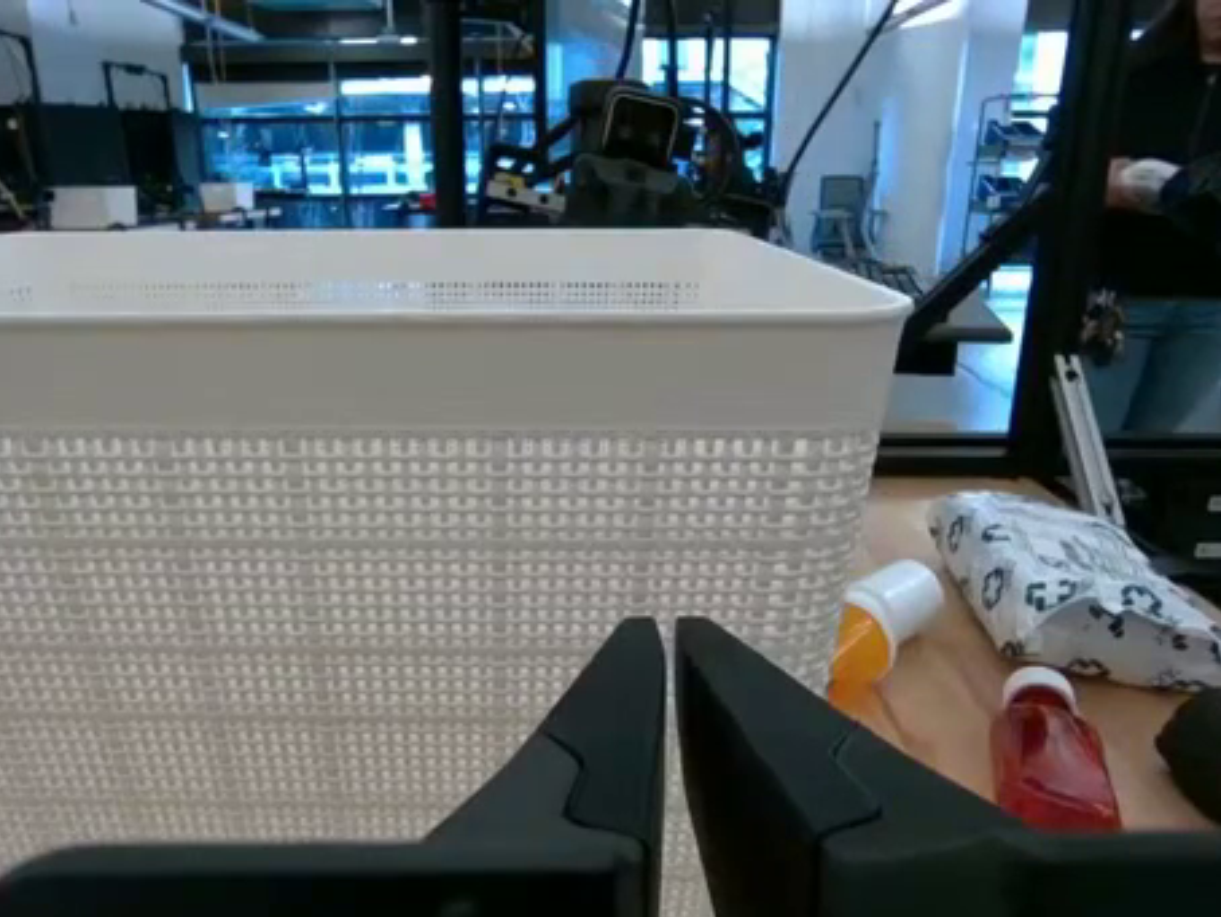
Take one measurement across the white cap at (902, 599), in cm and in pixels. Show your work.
Actual size: about 3.9 cm
Opposite edges: (878, 573), (926, 624)
Size in the image = sqrt((926 - 878)^2 + (624 - 573)^2) = 70 px
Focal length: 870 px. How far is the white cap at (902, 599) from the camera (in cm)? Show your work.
Depth = focal length * actual size / size in the image = 870 * 3.9 / 70 = 48.5 cm
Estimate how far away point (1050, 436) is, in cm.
72.7
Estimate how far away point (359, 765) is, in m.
0.212
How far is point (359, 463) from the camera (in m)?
0.179
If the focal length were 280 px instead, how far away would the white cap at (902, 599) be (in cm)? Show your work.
Depth = focal length * actual size / size in the image = 280 * 3.9 / 70 = 15.6 cm
